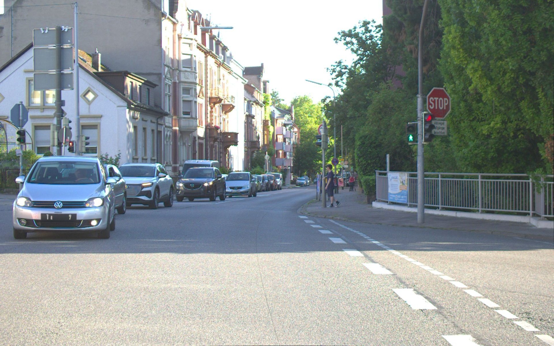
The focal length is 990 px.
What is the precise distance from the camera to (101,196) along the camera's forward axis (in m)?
18.0

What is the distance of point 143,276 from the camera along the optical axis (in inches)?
482

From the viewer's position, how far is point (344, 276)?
12613mm

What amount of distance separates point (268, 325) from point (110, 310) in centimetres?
174

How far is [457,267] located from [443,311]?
442cm

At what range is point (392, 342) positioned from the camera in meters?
8.06

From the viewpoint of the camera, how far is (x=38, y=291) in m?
11.1

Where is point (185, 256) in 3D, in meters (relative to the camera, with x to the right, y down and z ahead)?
(-1.36, 1.31, 15.08)

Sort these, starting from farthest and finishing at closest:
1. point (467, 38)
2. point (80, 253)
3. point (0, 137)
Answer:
point (0, 137) > point (467, 38) > point (80, 253)

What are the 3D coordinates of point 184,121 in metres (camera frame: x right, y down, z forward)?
(-7.20, -3.83, 78.91)

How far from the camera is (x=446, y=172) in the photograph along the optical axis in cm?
3066

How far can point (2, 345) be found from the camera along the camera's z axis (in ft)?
25.7

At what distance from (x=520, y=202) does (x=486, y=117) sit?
2.68 m

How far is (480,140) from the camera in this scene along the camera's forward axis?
2878 cm

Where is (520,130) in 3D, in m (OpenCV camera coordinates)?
(6.76, -1.08, 27.22)

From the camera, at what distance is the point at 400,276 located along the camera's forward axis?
41.1ft

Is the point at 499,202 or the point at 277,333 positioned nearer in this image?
the point at 277,333

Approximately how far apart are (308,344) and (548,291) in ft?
14.3

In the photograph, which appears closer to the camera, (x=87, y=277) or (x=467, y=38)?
(x=87, y=277)

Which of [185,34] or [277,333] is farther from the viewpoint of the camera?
[185,34]

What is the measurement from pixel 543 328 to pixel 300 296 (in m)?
2.81

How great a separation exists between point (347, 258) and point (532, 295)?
4.55 m

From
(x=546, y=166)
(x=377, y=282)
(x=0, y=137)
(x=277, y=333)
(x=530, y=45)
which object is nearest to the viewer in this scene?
(x=277, y=333)
